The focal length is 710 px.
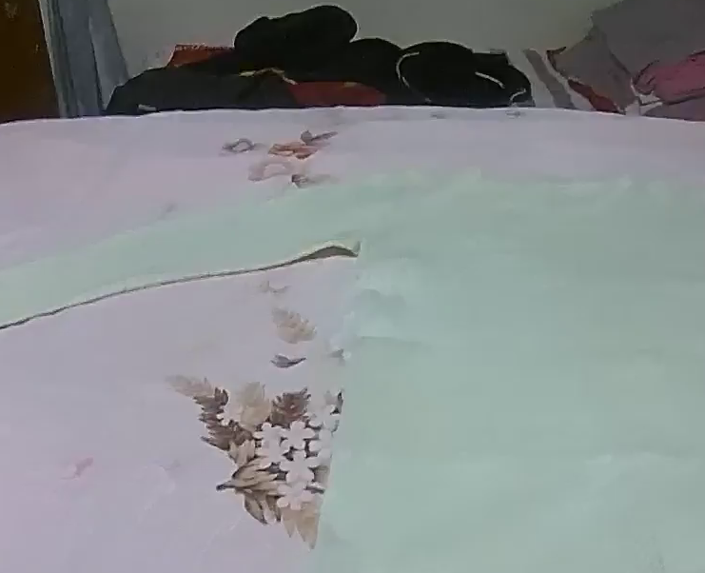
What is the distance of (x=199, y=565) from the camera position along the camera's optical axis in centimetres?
34.8

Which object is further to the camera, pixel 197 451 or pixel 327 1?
pixel 327 1

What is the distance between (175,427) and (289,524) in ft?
0.367

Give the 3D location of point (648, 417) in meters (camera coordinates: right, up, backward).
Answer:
(0.193, -0.080, -0.428)

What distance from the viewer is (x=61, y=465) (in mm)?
410

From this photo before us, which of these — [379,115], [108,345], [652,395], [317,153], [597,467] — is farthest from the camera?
[379,115]

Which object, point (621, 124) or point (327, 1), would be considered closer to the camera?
point (621, 124)

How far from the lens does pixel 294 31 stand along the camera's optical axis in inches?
69.44

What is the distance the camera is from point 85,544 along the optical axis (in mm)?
359

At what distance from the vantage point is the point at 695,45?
1.603 m

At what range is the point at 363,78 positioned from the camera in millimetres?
1611

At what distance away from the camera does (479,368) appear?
0.476 metres

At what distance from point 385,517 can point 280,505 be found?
6.0 centimetres

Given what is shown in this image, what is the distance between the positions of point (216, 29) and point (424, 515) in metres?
2.119

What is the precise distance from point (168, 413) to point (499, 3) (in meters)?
2.054

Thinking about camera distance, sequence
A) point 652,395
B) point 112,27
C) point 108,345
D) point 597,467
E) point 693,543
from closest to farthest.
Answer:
1. point 693,543
2. point 597,467
3. point 652,395
4. point 108,345
5. point 112,27

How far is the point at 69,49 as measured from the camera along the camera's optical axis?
204.1 cm

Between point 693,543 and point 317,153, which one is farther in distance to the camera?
point 317,153

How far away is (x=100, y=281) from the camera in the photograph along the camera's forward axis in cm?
58.6

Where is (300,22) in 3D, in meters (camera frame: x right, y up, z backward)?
(-0.138, 0.701, -1.779)

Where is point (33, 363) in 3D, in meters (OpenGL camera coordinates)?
(-0.242, -0.050, -0.498)

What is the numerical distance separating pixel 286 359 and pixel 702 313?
331 millimetres

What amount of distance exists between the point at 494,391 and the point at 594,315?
0.124m
